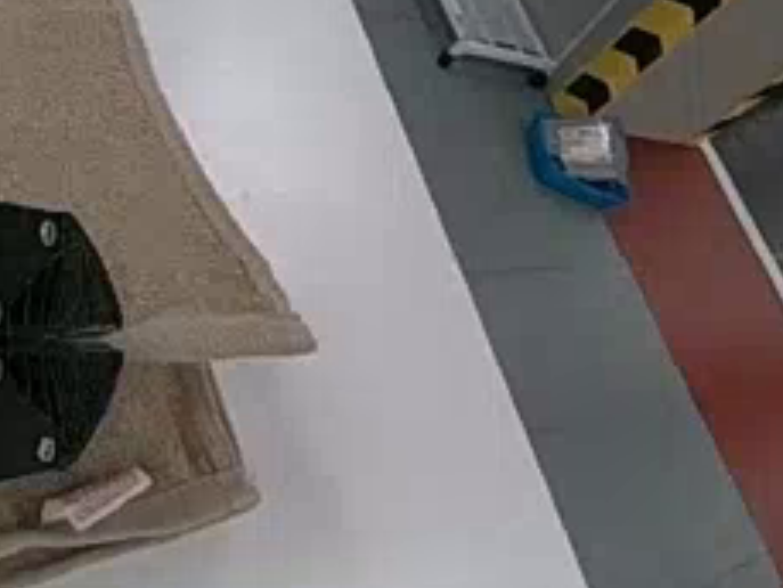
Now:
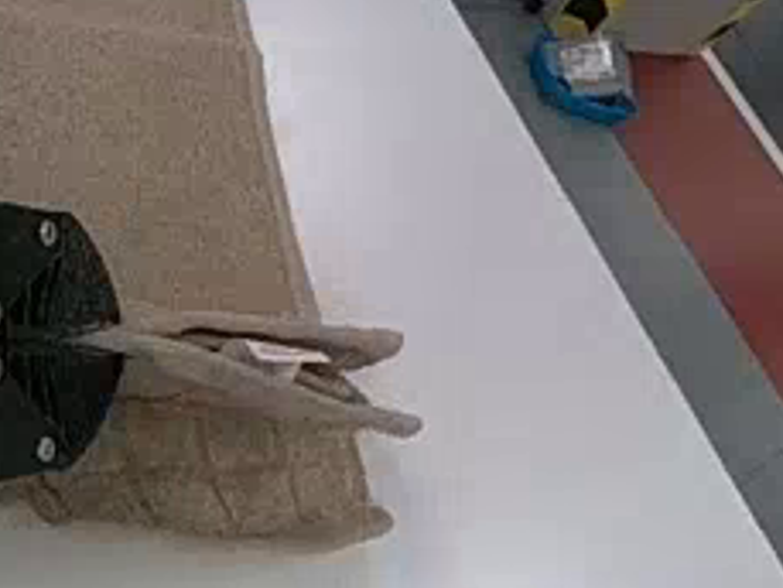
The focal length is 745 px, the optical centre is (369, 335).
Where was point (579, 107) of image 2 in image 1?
[571, 188]
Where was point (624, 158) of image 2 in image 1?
[611, 244]
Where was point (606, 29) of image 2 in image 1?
[607, 113]
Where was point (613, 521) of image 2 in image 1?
out of view
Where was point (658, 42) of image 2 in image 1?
[656, 130]
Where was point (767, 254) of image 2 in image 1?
[745, 354]
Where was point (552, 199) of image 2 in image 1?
[493, 397]
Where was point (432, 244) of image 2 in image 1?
[342, 462]
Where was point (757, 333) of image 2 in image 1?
[726, 436]
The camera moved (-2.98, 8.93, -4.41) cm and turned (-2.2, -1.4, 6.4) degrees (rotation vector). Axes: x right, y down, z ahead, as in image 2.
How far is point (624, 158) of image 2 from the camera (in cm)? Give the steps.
In image 1: (611, 244)
Lens distortion: small
Corrected for the turn = (611, 244) rotated by (2.2, 1.4, -6.4) degrees = (619, 186)
Shift in y = 186 - 158 = 28 px
Pixels from centre = 186 - 335 = -149 px
Depth = (focal length × move down - pixels from centre × move ahead) / shift = (745 × 8.93 - (-149) × (-4.41)) / 28 = (6652.85 - 657.09) / 28 = 5995.76 / 28 = 214.1 cm
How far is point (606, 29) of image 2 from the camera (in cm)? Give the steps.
In image 1: (607, 113)
Lens distortion: small
Corrected for the turn = (607, 113) rotated by (2.2, 1.4, -6.4) degrees = (602, 53)
Shift in y = 53 - 29 = 24 px
Pixels from centre = 53 - 335 = -282 px
Depth = (focal length × move down - pixels from centre × move ahead) / shift = (745 × 8.93 - (-282) × (-4.41)) / 24 = (6652.85 - 1243.62) / 24 = 5409.23 / 24 = 225.4 cm
